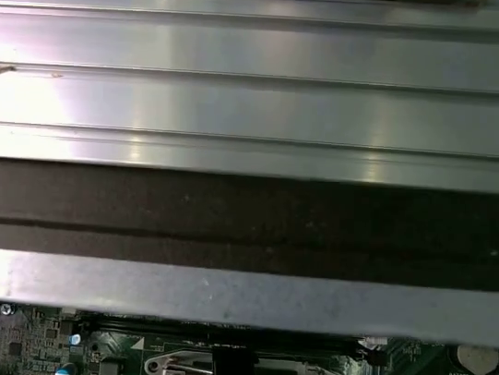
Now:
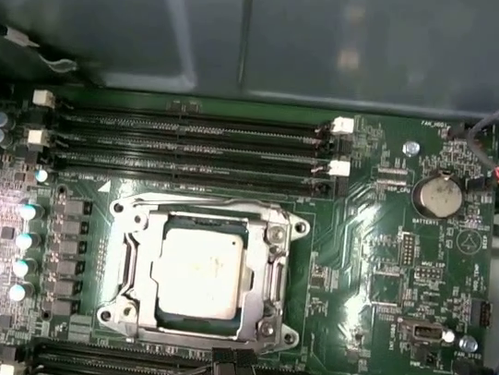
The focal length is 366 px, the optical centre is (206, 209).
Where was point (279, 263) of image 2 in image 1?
out of view
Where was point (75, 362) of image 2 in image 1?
out of view
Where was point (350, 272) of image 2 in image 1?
out of view
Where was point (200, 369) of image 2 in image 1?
out of view
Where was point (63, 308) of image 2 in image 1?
out of view
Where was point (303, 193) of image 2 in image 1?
[339, 350]
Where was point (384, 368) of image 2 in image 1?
out of view
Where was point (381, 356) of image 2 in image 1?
out of view
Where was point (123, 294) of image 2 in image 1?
out of view
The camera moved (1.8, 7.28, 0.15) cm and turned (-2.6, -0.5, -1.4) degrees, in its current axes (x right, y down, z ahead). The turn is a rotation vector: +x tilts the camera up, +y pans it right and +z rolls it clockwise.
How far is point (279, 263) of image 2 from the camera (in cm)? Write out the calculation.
In image 1: out of view, so can't triangulate
Depth by eye ≈ 17.9 cm
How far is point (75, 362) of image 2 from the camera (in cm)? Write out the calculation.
In image 1: out of view, so can't triangulate
Depth by eye ≈ 18.6 cm
